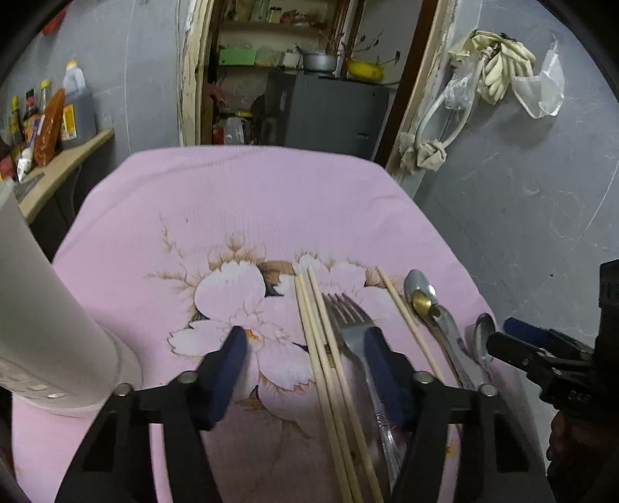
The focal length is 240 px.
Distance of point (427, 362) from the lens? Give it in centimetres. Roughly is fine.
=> Estimated at 15 centimetres.
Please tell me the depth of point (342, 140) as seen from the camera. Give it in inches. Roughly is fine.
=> The camera is 40 inches from point (342, 140).
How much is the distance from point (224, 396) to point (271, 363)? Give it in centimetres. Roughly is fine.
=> They're about 6 centimetres apart.
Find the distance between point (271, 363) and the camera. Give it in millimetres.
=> It's about 133 millimetres away.
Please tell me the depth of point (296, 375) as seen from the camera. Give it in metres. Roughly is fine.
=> Depth: 0.13 metres.
